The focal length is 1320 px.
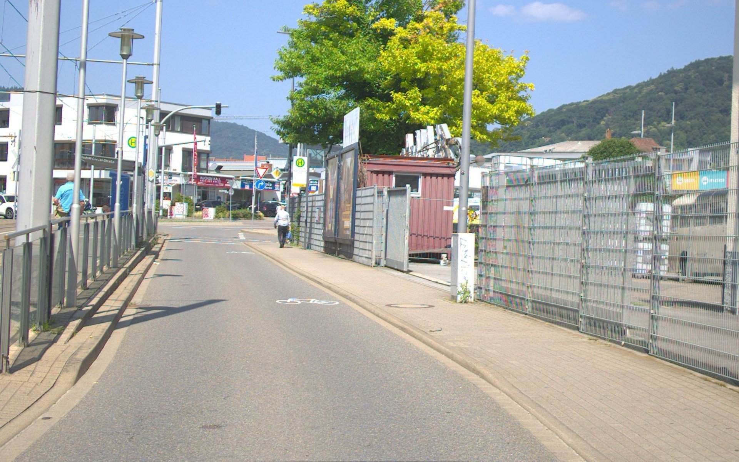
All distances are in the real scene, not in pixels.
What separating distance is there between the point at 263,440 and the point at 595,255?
815cm

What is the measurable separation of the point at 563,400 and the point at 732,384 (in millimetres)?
1761

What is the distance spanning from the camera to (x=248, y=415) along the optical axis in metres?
9.66

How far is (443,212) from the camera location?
40772mm

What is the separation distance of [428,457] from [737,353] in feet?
13.6

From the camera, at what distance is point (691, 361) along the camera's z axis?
1262 cm

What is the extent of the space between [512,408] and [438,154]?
35206mm

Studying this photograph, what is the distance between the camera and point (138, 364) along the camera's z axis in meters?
12.2

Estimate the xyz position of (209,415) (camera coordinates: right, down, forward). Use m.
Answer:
(-1.14, 1.36, 9.57)

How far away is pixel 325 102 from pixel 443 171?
41.8 feet

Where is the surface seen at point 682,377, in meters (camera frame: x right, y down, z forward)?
(2.84, 1.35, 11.86)

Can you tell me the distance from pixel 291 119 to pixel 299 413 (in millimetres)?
46508

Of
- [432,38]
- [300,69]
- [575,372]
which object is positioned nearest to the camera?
[575,372]

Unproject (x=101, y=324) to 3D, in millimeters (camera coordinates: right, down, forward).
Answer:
(-3014, 1107, 14963)

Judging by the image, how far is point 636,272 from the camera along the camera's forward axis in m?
14.3

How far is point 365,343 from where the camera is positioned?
48.6ft

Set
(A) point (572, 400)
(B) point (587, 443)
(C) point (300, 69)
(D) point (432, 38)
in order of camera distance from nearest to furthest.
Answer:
(B) point (587, 443)
(A) point (572, 400)
(D) point (432, 38)
(C) point (300, 69)

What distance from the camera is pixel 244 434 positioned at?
344 inches

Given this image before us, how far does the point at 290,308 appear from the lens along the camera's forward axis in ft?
63.4

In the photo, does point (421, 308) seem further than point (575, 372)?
Yes

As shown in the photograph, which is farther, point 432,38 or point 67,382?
point 432,38

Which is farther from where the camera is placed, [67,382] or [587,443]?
[67,382]

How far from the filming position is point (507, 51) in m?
52.6
